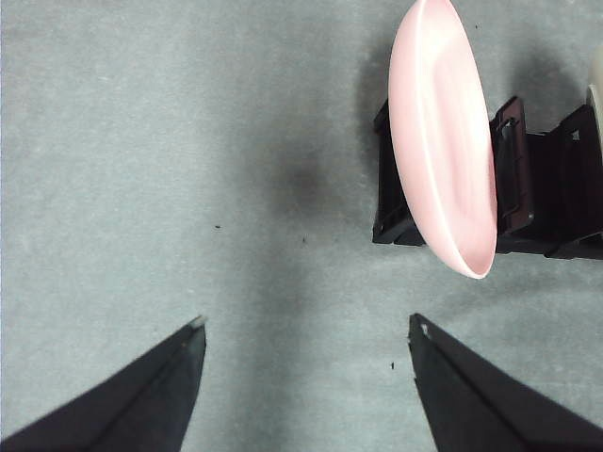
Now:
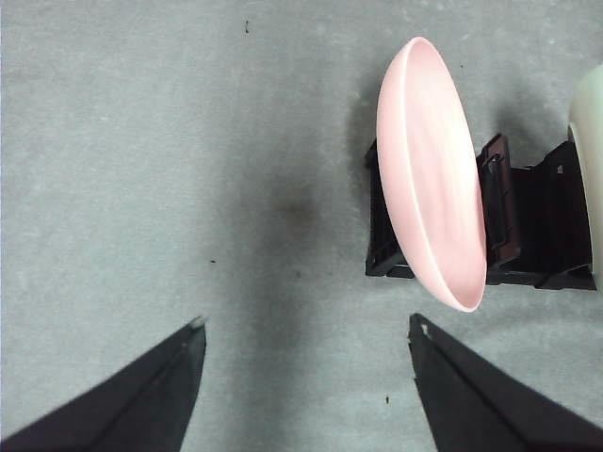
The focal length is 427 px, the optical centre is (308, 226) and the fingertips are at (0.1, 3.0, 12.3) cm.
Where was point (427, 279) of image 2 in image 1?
[437, 244]
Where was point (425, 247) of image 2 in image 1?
[438, 216]
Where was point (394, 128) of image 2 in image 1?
[407, 91]
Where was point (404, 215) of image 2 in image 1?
[417, 184]
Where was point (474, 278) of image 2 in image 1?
[484, 246]
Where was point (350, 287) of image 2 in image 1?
[357, 254]
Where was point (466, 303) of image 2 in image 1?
[475, 271]
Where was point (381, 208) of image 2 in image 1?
[389, 175]
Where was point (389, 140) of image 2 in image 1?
[402, 104]
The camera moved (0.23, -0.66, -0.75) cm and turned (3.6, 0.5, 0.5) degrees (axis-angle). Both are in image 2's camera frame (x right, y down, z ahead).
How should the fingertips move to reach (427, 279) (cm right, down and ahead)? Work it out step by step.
Same point in image 1: (437, 244)
Lens distortion: small
Without the rotation = (437, 244) rotated by (-3.6, -0.5, -0.5) degrees = (434, 270)
Parallax in y = 270 - 279 = -9 px, too small to triangulate
Estimated depth ≈ 26.1 cm
Right of the camera = (x - centre x) · depth / focal length = (427 - 308) · 26.1 / 427 = 7.3 cm
Down from the camera = (y - centre y) · depth / focal length = (279 - 226) · 26.1 / 427 = 3.2 cm
From the fingertips = (right, down, depth) - fingertips = (7.3, 3.2, 26.1) - (0.1, 3.0, 12.3) = (7.2, 0.2, 13.8) cm
If I closed now, would that point be between the fingertips? no
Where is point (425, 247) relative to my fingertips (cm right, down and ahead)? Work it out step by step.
Same point in image 1: (438, 216)
Lens distortion: small
Without the rotation = (438, 216) rotated by (-3.6, -0.5, -0.5) degrees = (434, 242)
Parallax in x = 434 - 425 = 9 px, too small to triangulate
Estimated depth ≈ 24.5 cm
Right of the camera = (x - centre x) · depth / focal length = (425 - 308) · 24.5 / 427 = 6.7 cm
Down from the camera = (y - centre y) · depth / focal length = (247 - 226) · 24.5 / 427 = 1.2 cm
From the fingertips = (right, down, depth) - fingertips = (6.7, 1.2, 24.5) - (0.1, 3.0, 12.3) = (6.6, -1.8, 12.2) cm
If I closed now, would that point be between the fingertips? no
